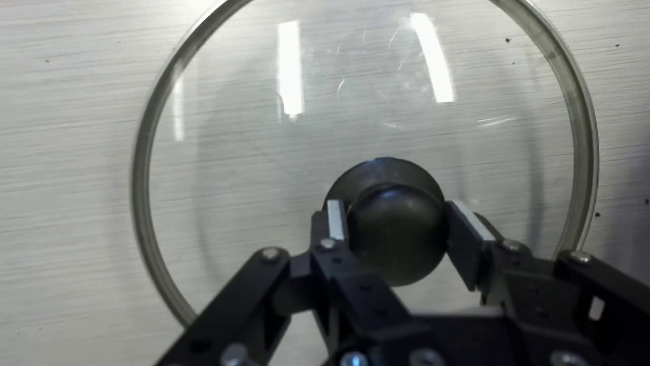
Query: What's the camera's distance to the shiny round knob seen at 398,249 (millimeters)?
Result: about 155 mm
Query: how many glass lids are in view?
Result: just one
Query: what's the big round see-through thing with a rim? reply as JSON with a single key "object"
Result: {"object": "glass pot lid"}
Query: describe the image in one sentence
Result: A black gripper has its jaws around the dark round knob of a clear glass lid lying on a pale, wood-grained surface.
Query: Please estimate how far point 2,152 lies from point 335,255. (in millimeters)
Result: about 259 mm
Query: Distance of point 632,94 from the lens (millimeters)?
Result: about 266 mm
